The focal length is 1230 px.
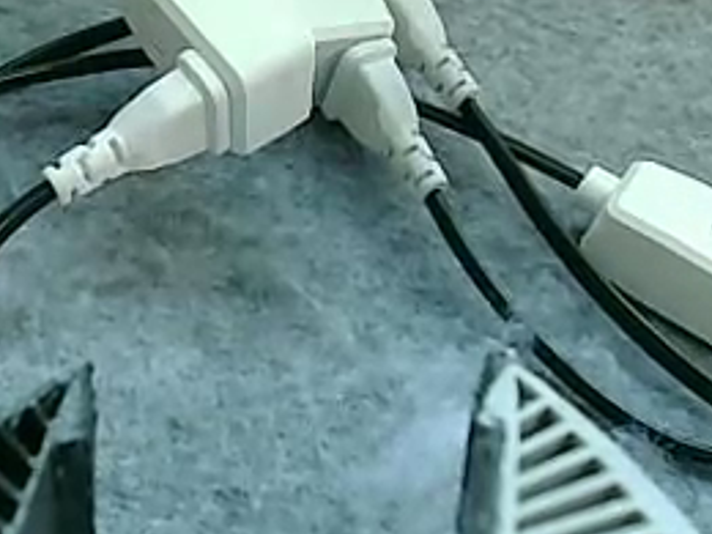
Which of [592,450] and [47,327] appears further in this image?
[47,327]

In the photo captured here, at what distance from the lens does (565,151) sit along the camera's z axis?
32.2cm

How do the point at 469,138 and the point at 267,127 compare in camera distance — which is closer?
the point at 267,127

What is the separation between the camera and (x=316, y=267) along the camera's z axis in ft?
0.87

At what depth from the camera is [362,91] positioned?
27.7 cm

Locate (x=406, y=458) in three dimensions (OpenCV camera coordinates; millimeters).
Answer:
(9, 36, 241)

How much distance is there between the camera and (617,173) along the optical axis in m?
0.32

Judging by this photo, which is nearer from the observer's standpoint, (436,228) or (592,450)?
(592,450)

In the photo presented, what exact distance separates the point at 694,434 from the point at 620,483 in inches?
6.54

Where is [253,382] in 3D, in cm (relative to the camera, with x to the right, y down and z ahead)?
(-2.0, 2.2, 24.1)

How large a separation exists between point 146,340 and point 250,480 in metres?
0.04

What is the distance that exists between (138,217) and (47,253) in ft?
0.08

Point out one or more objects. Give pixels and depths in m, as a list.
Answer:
- single outlet socket [705,258]: 0.278 m

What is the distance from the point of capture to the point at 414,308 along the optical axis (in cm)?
26.8

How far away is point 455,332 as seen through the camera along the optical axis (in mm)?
267

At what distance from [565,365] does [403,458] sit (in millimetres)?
47

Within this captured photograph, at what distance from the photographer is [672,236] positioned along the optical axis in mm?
279

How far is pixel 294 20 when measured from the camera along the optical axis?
259 mm
